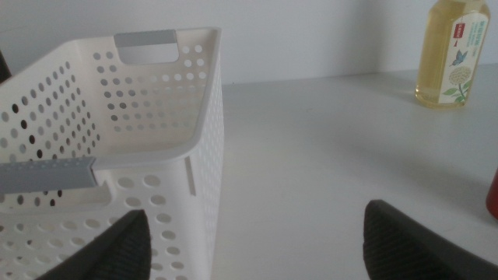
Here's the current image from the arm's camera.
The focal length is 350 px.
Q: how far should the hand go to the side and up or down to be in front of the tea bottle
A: 258 mm to the right; 14 mm up
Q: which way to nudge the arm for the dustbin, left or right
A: left
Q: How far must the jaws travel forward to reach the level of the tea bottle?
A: 355 mm
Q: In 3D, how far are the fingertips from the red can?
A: 289 mm
